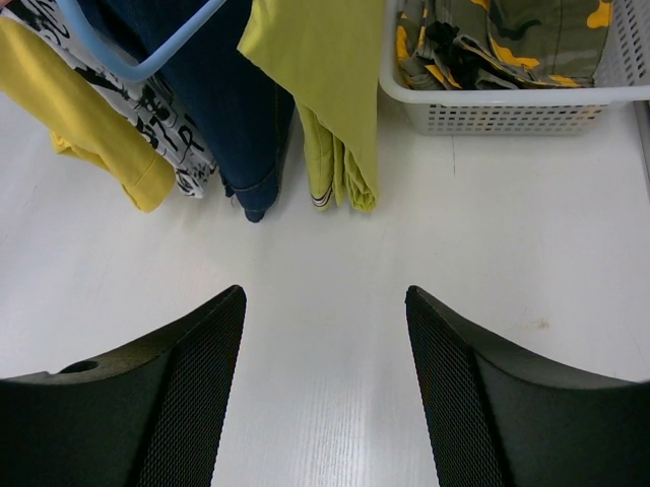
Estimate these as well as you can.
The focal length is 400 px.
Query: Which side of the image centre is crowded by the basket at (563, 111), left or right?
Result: right
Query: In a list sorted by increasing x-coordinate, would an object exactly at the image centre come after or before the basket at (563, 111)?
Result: before
